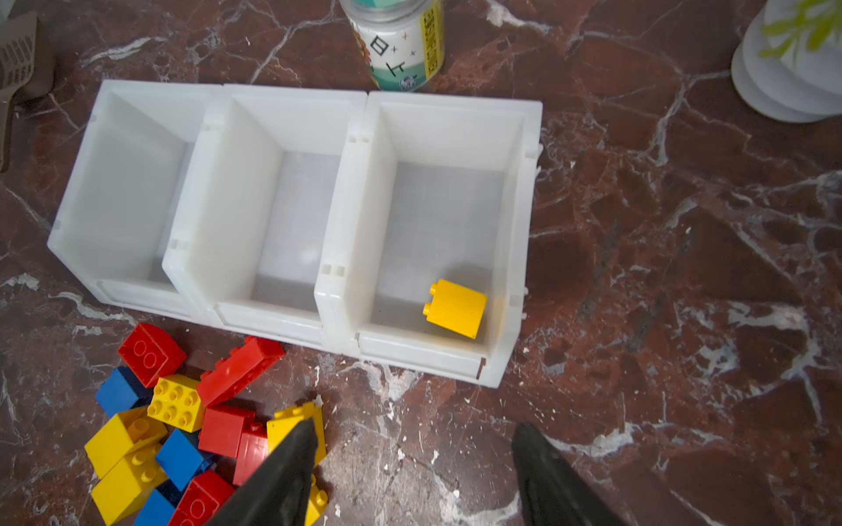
- If a divider is placed between the yellow lego located at (454,311) and the small yellow brick located at (176,406), on which side of it in the image does the small yellow brick located at (176,406) end up, right or left?
- left
- If the arm jogs its gripper a bit to the right in the camera image, does that move it away from or toward the small yellow brick located at (176,406)?
- away from
- If someone looked at this image through the back of the sheet, on which side of the blue brick located at (121,395) would they see the yellow lego located at (454,311), left or right?
- left
- In pixel coordinates with the origin at the top-left and y increasing downward, which has the larger y value: the yellow lego located at (454,311) or the small yellow brick located at (176,406)?
- the small yellow brick
- Starting a slow upward pan at the bottom of the picture, which would a viewer see before the other: the blue brick located at (121,395) or the yellow lego located at (454,311)?
- the blue brick
